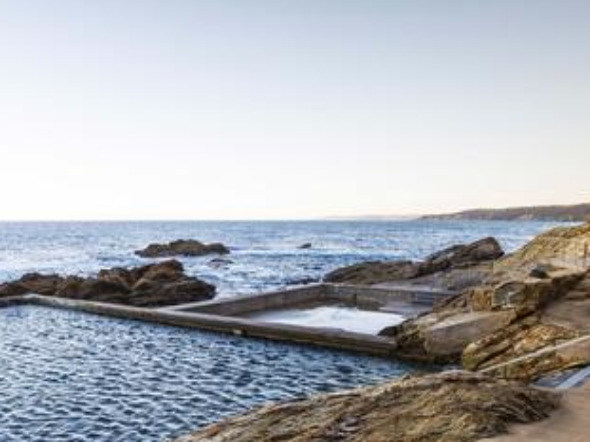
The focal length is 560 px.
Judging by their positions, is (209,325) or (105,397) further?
(209,325)

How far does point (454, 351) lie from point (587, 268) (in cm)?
495

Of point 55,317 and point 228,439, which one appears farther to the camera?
point 55,317

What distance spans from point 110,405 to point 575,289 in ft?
40.5

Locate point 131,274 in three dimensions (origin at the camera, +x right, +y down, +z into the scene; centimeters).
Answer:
(-1012, 336, 3336)

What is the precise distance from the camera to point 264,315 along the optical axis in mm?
26173

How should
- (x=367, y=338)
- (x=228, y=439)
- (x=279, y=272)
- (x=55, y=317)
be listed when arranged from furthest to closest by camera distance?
(x=279, y=272) > (x=55, y=317) > (x=367, y=338) > (x=228, y=439)

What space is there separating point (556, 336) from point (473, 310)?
18.6ft

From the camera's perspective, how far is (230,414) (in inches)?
468

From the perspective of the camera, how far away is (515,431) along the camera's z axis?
24.8ft

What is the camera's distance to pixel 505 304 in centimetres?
1781

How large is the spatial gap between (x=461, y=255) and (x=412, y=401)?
42.1m

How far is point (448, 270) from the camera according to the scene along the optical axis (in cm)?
4174

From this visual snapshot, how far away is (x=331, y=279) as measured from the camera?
126ft

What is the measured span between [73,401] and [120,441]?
2691mm

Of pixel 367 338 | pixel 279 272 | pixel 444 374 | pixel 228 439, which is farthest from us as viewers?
pixel 279 272

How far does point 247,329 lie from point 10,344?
8.23 metres

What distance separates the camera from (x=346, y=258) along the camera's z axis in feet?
232

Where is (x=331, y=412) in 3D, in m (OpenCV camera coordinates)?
(0.40, 2.58, 7.98)

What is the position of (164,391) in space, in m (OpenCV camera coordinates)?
(-3.17, 4.11, 13.22)

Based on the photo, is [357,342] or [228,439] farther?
[357,342]

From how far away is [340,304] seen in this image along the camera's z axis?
100 feet

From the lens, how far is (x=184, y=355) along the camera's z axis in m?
17.0
